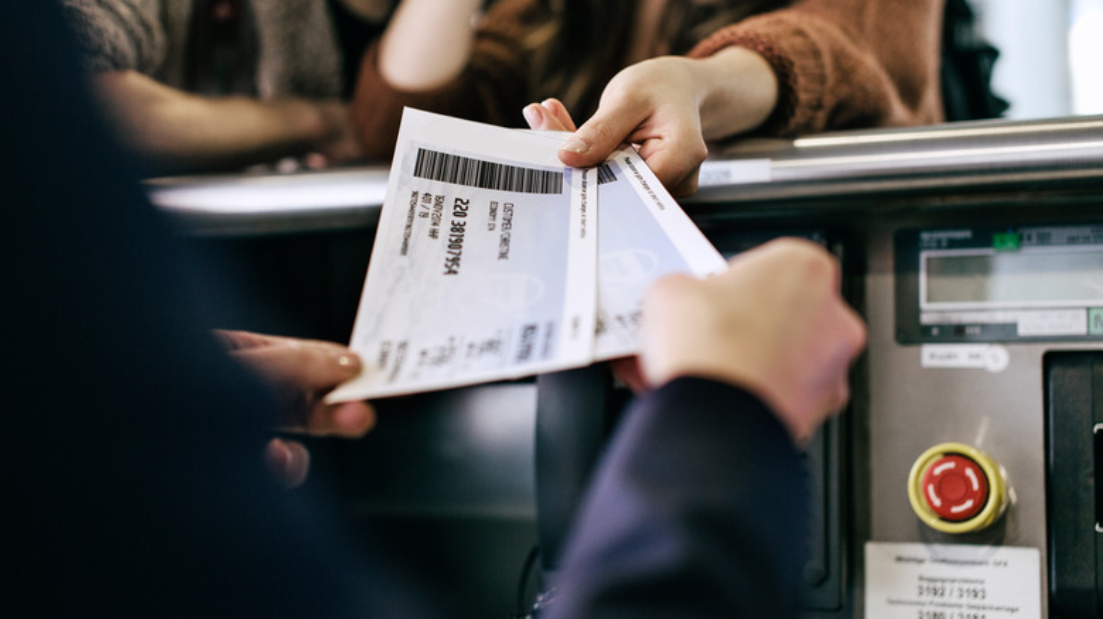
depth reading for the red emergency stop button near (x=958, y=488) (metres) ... 0.605
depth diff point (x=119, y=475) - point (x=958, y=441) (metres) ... -0.221
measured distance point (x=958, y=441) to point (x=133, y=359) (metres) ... 0.462
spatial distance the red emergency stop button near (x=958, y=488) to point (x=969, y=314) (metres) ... 0.104
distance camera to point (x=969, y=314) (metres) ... 0.631
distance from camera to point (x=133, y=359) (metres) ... 0.422
